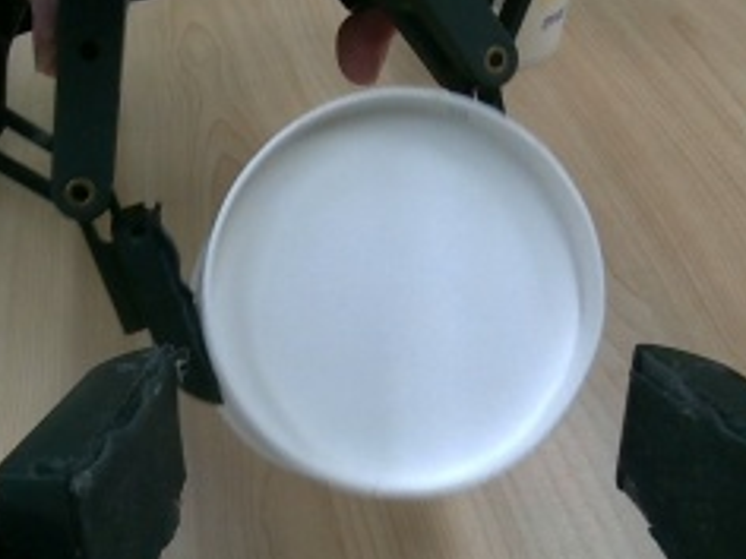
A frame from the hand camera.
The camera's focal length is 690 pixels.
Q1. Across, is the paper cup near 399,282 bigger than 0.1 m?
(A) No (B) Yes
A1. (A)

